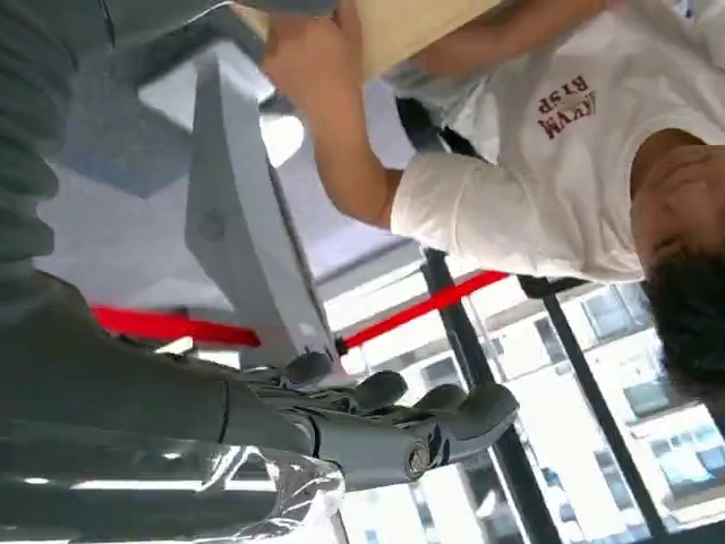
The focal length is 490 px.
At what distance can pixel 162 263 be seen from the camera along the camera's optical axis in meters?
2.541

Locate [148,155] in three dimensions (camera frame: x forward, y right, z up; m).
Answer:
(1.790, -0.764, 0.417)

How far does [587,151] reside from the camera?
576 mm

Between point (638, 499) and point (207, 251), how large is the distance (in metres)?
2.542

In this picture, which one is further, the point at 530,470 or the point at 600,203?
the point at 530,470

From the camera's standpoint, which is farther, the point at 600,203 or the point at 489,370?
the point at 489,370

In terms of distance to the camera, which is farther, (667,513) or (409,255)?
(409,255)

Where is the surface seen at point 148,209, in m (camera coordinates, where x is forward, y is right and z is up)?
(2.088, -0.891, 0.263)

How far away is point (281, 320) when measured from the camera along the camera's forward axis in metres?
1.125

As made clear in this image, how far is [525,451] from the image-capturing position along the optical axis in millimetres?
2765

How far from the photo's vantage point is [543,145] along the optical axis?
603 millimetres

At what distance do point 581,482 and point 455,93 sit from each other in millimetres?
2567

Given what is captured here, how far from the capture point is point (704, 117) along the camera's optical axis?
505 mm

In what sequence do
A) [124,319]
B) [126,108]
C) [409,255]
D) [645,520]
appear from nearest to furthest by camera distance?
[124,319]
[126,108]
[645,520]
[409,255]

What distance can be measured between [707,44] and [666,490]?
9.003 ft

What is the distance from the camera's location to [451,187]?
59.5 centimetres

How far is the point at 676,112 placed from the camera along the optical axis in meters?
0.516

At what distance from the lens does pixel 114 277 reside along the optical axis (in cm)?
251.8

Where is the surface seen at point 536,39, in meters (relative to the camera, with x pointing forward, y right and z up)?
(0.607, 0.219, 0.294)

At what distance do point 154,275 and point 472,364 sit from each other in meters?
1.872

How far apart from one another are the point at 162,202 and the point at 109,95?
2.072 ft

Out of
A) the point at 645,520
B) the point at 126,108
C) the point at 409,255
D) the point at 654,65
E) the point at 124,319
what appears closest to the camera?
the point at 654,65

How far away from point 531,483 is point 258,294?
7.459 feet
